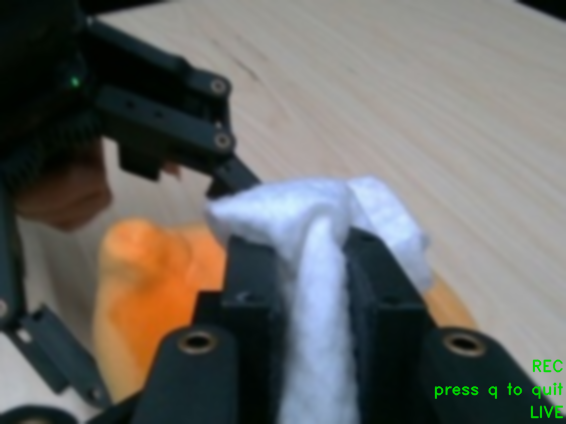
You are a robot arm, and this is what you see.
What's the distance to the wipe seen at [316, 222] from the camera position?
3.8 inches.

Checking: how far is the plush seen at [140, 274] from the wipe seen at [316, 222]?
My estimate is 1.8 inches.

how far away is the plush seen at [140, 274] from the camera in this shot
The plush seen at [140, 274] sits about 4.5 inches away.

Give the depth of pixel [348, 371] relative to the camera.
Approximately 3.2 inches.

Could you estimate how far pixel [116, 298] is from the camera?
4.4 inches or so.

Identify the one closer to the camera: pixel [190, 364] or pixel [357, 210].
Pixel [190, 364].

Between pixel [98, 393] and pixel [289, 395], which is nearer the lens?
It's pixel [289, 395].

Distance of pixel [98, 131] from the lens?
6.4 inches from the camera.

